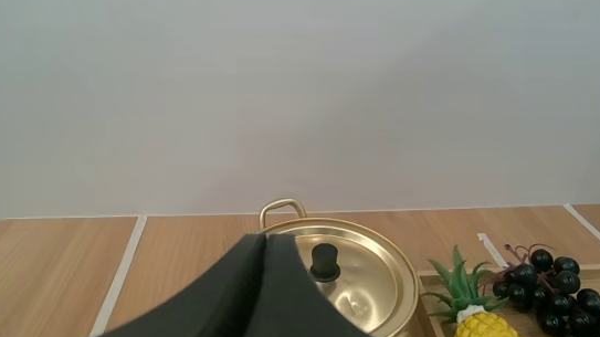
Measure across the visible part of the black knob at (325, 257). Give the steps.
Real size ≈ 3.3 cm
Endpoints: (325, 243), (325, 282)
Size in pixels = 282 - 243 = 39 px
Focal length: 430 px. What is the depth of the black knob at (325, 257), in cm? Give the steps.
Depth = focal length · real size / size in pixels = 430 · 3.3 / 39 = 36.4 cm
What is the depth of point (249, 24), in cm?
47.0
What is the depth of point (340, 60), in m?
0.50
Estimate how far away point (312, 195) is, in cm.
58.6
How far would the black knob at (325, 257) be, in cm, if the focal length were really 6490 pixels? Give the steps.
Depth = focal length · real size / size in pixels = 6490 · 3.3 / 39 = 549.2 cm
